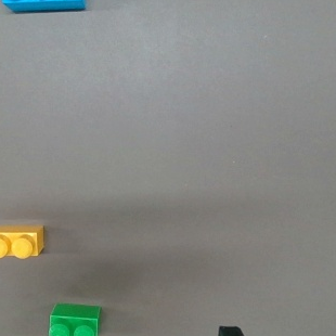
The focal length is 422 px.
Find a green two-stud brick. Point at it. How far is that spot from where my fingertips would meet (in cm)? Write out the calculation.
Where the fingertips would meet: pixel (96, 335), depth ~ 16.4 cm
Green two-stud brick: pixel (75, 324), depth ~ 53.7 cm
Ahead = object depth - fingertip depth = 53.7 - 16.4 = 37.3 cm
Right of the fingertips ~ -5.0 cm
Down from the fingertips ~ 12.7 cm
Distance = sqrt(ahead**2 + right**2 + down**2) = sqrt(37.3**2 + (-5.0)**2 + 12.7**2) = 39.7 cm
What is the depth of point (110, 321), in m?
0.582
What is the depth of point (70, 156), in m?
0.550
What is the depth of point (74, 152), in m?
0.549
